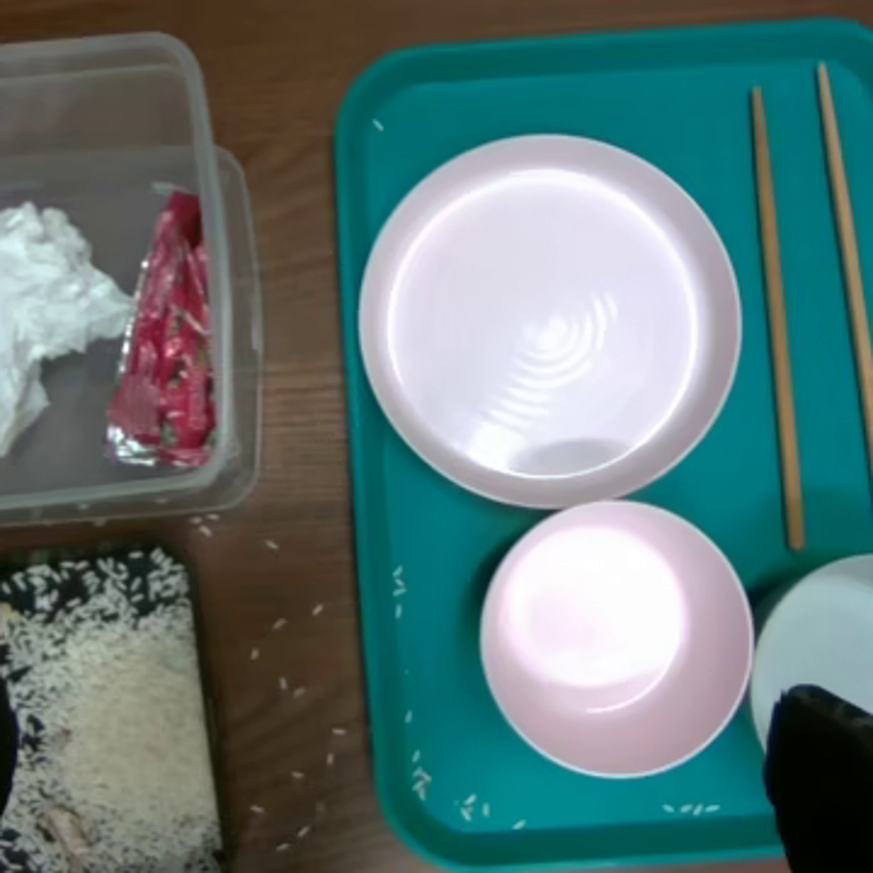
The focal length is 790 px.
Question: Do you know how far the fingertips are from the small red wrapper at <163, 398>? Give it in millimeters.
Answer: Looks like 314 mm.

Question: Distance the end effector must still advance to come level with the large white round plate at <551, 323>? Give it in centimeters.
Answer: Looks like 31.6 cm.

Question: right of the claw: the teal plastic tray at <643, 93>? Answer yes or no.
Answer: Yes.

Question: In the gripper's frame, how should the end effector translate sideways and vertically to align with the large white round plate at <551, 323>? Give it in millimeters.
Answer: It's 79 mm to the right and 52 mm down in the gripper's frame.

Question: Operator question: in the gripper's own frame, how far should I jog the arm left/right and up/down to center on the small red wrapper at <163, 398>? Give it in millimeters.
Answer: Aligning the claw with the small red wrapper at <163, 398> in the tool frame takes 113 mm to the left and 79 mm down.

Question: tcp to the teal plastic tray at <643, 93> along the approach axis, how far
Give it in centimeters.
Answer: I'd say 38.2 cm.

